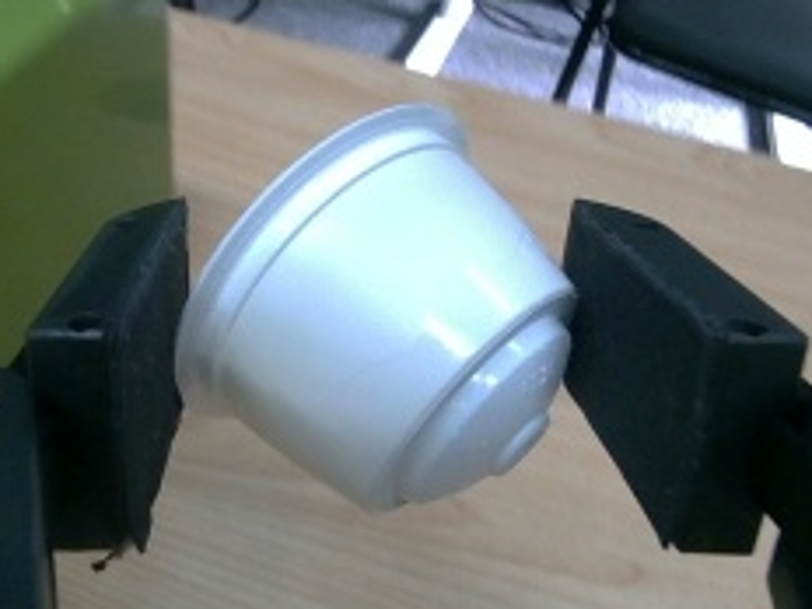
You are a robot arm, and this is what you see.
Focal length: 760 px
(1) The small white plastic coffee capsule — how wide is it in reality, in centimeters? A rough figure will do. Leave out the unit.
Solution: 4
(2) Can you tell how far the small white plastic coffee capsule is from the camera, in centimeters? A rough figure will do. Leave out the unit.
Solution: 8
